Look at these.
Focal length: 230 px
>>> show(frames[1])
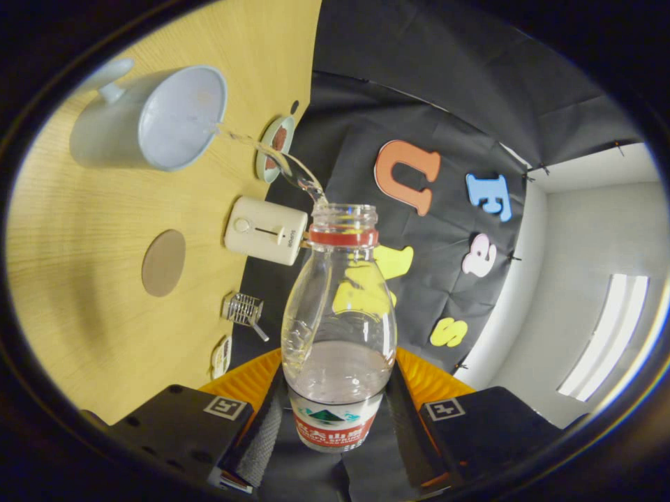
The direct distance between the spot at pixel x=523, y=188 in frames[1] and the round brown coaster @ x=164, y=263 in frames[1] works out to 1.71 metres.
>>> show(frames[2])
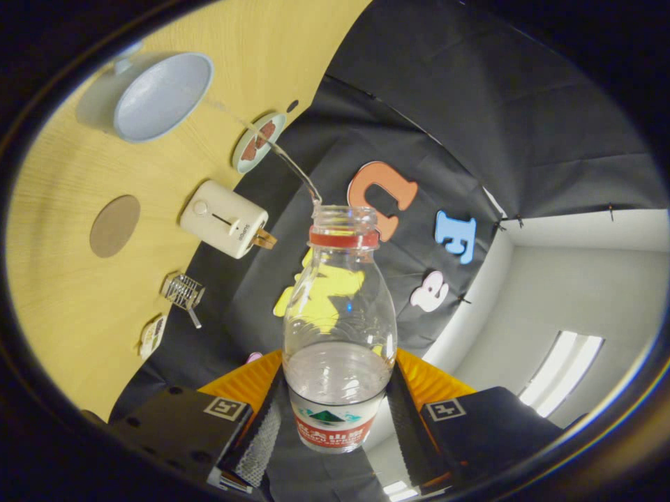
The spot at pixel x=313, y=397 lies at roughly 0.09 metres from the camera.
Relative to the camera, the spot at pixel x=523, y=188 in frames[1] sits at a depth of 1.05 metres.
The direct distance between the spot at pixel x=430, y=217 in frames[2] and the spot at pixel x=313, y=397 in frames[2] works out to 1.10 metres.
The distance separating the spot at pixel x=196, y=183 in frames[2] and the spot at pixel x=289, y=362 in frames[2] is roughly 0.40 metres.
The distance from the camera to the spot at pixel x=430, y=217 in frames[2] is 1.05 metres.
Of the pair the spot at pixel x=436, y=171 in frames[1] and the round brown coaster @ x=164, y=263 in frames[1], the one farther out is the spot at pixel x=436, y=171 in frames[1].
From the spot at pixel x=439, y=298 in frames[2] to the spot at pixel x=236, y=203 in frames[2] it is 1.21 metres.
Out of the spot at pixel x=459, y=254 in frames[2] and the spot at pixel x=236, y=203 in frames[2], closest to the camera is the spot at pixel x=236, y=203 in frames[2].
